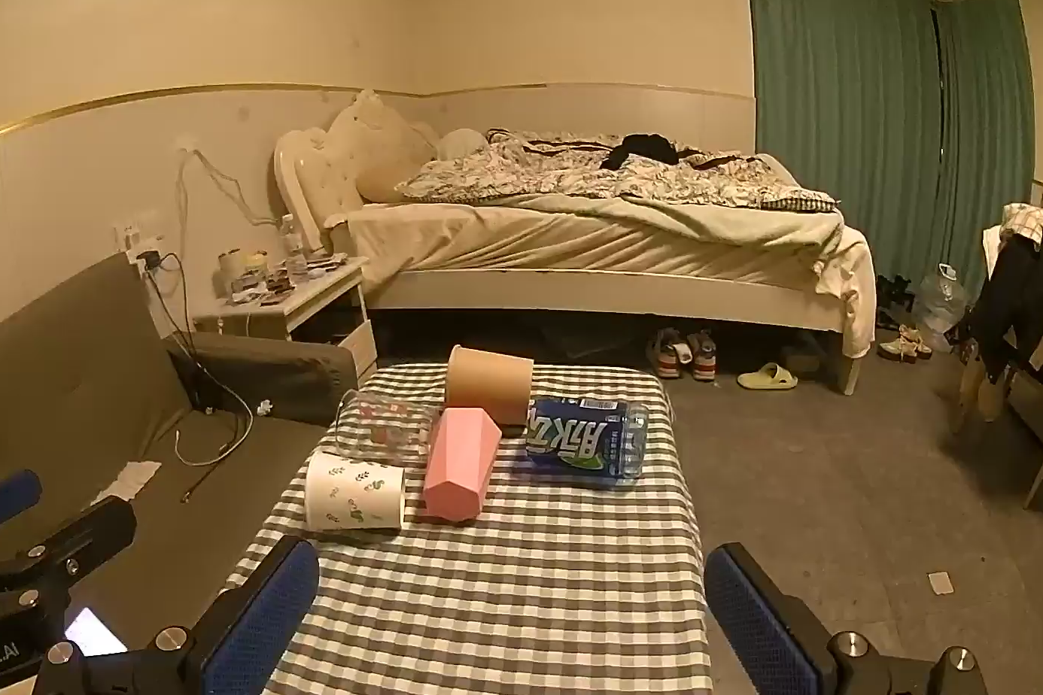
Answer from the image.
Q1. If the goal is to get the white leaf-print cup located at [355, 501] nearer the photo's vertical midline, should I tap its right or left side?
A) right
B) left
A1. B) left

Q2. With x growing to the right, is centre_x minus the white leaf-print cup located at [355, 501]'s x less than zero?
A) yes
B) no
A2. B) no

